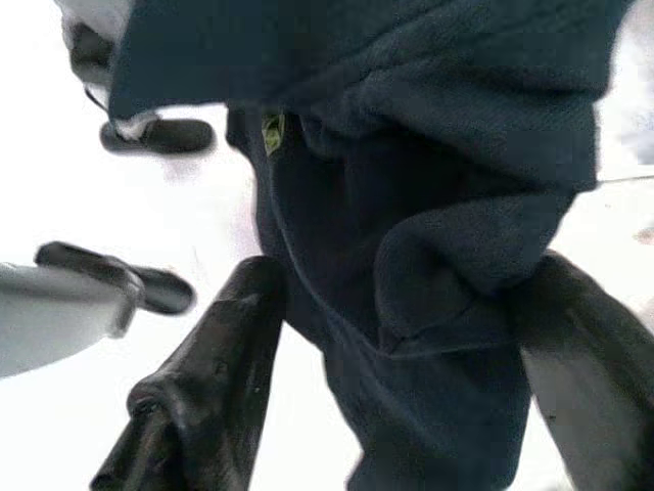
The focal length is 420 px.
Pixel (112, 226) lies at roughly 657 millimetres from the camera.
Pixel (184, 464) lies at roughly 58 millimetres from the camera.
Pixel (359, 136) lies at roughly 92 millimetres from the camera.
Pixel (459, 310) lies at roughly 87 millimetres from the camera.
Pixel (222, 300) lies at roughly 76 millimetres from the camera.
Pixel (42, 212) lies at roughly 641 millimetres from the camera.
